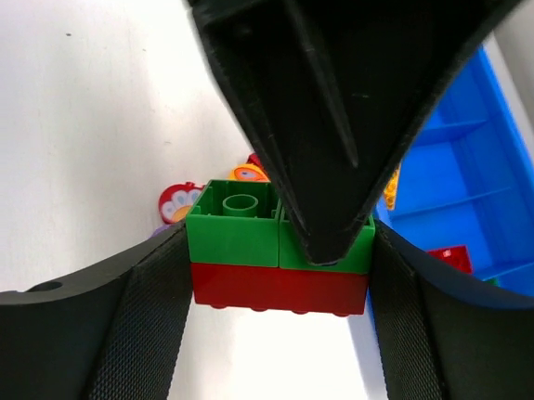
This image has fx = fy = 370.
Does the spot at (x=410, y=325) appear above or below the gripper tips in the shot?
Below.
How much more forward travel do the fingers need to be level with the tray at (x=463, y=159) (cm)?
23.1 centimetres.
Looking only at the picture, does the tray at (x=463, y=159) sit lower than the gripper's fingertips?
No.
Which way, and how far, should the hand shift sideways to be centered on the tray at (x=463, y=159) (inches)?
Right by 8.4 inches.
